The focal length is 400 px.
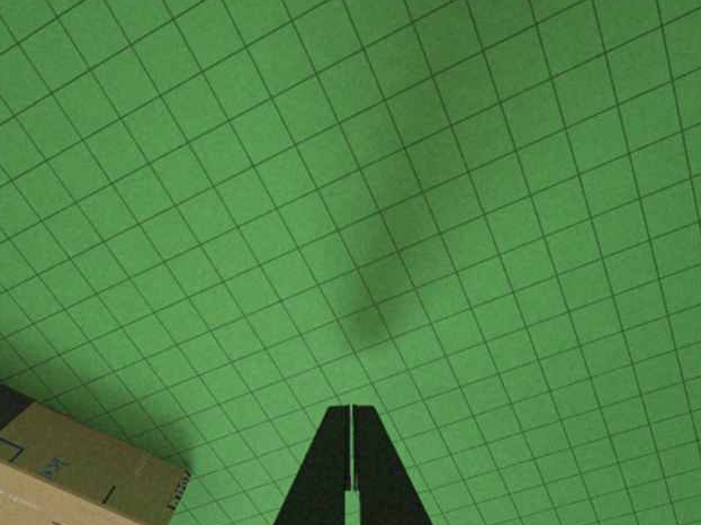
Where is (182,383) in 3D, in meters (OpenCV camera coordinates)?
(-0.066, 0.048, 0.159)

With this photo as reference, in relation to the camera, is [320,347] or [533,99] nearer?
[533,99]

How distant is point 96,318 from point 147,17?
0.105 meters

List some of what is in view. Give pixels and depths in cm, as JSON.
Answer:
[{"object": "box", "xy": [72, 472], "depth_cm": 15.1}]

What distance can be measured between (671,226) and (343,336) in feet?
0.374

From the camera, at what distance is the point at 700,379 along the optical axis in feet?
0.486

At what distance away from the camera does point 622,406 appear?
154mm

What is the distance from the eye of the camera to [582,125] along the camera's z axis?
11.9 centimetres

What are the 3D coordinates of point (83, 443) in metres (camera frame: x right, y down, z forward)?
(-0.106, 0.072, 0.161)

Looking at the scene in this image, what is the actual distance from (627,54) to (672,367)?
110mm

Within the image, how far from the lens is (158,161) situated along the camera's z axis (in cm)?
12.8

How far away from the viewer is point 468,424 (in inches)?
6.31

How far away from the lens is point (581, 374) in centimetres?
15.0

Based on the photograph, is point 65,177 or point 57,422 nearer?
point 65,177

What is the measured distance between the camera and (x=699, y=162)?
0.121 meters

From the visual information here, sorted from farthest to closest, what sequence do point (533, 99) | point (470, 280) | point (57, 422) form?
1. point (57, 422)
2. point (470, 280)
3. point (533, 99)

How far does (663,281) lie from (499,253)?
0.056 meters

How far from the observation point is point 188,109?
12.2cm
